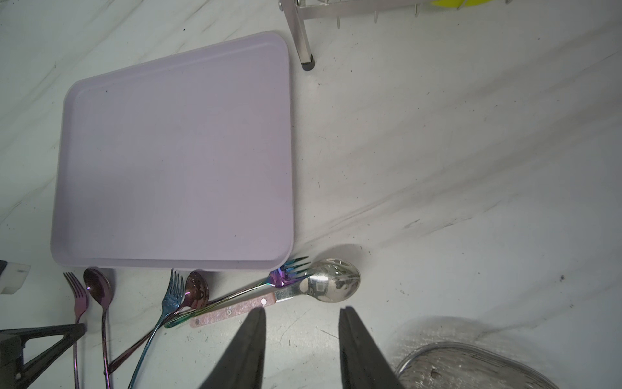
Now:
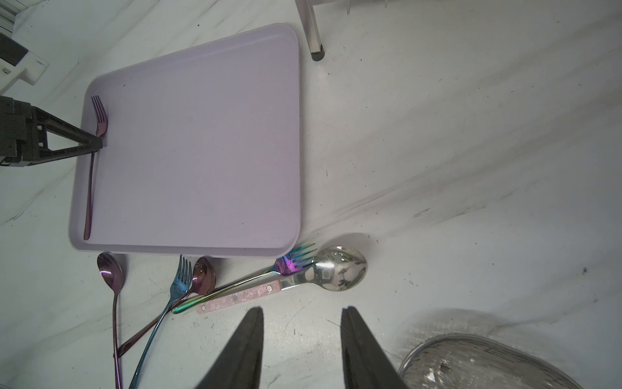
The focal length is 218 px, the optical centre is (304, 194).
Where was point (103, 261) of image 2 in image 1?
[90, 276]
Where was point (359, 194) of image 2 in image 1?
[351, 205]
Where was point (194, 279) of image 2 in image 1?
[187, 293]
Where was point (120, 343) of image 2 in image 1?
[110, 360]
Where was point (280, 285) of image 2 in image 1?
[274, 297]
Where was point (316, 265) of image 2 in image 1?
[310, 277]
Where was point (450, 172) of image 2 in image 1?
[438, 184]
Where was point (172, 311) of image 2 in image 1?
[164, 326]
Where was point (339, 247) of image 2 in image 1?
[332, 259]
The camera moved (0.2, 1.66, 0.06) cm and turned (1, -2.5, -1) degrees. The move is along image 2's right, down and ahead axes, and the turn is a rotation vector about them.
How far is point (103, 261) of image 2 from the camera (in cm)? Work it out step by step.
Same point in image 1: (90, 276)
Lens distortion: small
Without the rotation = (90, 276) rotated by (-1, 2.5, 1) degrees = (105, 273)
Disparity in y = 273 - 261 = 12 px
Pixels from centre = 273 - 194 = 79 px
Depth = (focal length × move down - pixels from centre × move ahead) / disparity = (218 × 1.66 - 79 × 0.06) / 12 = (361.88 - 4.74) / 12 = 357.14 / 12 = 29.8 cm
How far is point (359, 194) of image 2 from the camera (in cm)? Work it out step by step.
Same point in image 1: (351, 205)
Lens distortion: small
Without the rotation = (351, 205) rotated by (-1, 2.5, 1) degrees = (361, 210)
Disparity in y = 210 - 194 = 16 px
Pixels from centre = 210 - 194 = 16 px
Depth = (focal length × move down - pixels from centre × move ahead) / disparity = (218 × 1.66 - 16 × 0.06) / 16 = (361.88 - 0.96) / 16 = 360.92 / 16 = 22.6 cm
